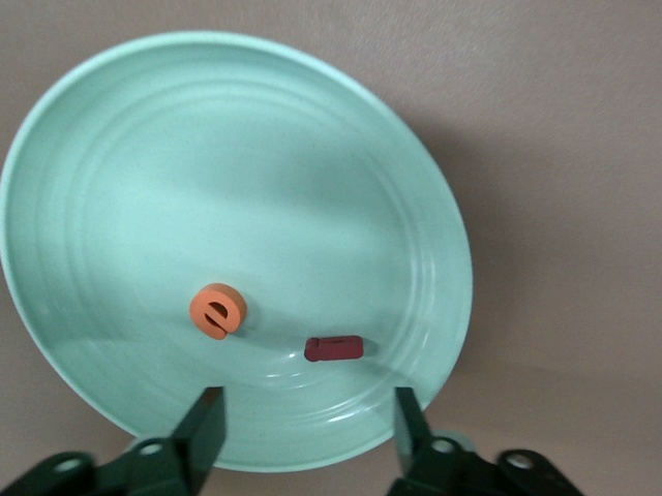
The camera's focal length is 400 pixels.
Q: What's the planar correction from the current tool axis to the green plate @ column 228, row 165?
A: You'd move 34 mm to the left and 98 mm up.
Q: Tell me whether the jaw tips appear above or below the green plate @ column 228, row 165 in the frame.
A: In the frame, the jaw tips are below the green plate @ column 228, row 165.
